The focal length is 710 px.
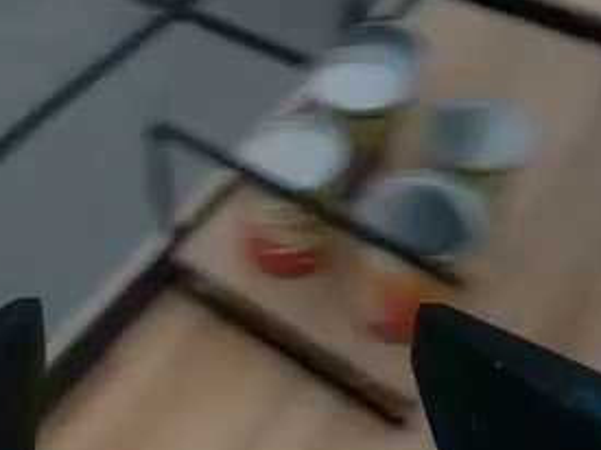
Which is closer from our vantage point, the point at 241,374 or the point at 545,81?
the point at 241,374

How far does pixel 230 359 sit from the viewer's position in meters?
0.520

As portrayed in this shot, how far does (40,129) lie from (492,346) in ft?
6.266

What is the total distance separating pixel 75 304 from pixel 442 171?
3.965 feet

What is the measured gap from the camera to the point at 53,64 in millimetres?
2011

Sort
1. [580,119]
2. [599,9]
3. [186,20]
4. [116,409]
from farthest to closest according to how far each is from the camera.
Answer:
[186,20] > [599,9] > [580,119] > [116,409]

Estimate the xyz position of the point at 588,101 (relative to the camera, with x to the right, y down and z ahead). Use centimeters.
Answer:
(23.9, -10.5, 64.5)

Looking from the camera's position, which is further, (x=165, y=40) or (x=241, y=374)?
(x=165, y=40)

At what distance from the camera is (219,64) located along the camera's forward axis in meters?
2.035

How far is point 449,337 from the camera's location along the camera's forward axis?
10.1cm

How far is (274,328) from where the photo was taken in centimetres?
51.4

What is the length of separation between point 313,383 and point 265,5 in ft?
6.216

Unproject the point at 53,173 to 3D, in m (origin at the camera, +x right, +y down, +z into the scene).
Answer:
(-0.632, -0.131, 1.737)

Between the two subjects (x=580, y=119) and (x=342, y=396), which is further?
(x=580, y=119)

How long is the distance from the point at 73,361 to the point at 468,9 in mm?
502

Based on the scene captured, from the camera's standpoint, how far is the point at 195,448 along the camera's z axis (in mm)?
478

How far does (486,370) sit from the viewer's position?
9.2 cm

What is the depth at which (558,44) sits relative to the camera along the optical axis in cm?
69.2

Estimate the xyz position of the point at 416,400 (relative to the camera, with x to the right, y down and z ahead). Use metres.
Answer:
(0.069, 0.109, 0.459)

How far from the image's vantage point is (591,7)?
0.792m

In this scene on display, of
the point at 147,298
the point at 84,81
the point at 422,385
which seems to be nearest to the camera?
the point at 422,385

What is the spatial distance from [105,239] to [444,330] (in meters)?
1.591

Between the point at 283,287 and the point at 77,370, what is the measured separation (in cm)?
16.2
